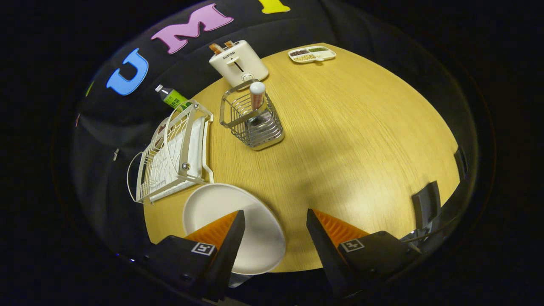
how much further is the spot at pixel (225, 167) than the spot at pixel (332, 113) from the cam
Around 1.9 inches, I think.
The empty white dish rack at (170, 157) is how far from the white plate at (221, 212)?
5.7 inches or so.
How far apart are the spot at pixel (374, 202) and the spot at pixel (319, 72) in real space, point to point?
Best guess: 14.8 inches.
